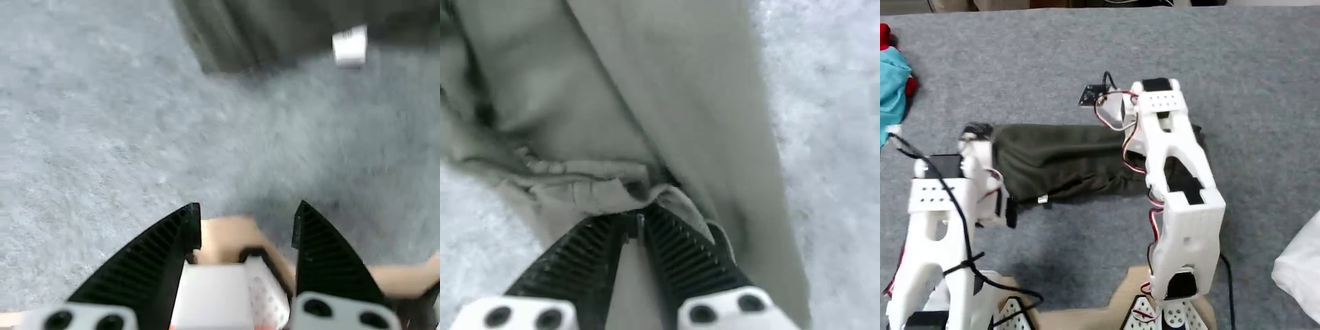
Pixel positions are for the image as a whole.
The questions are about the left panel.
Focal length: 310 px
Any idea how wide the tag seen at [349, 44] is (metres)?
Something like 0.018 m.
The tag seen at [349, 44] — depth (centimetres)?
The tag seen at [349, 44] sits about 15.8 cm away.
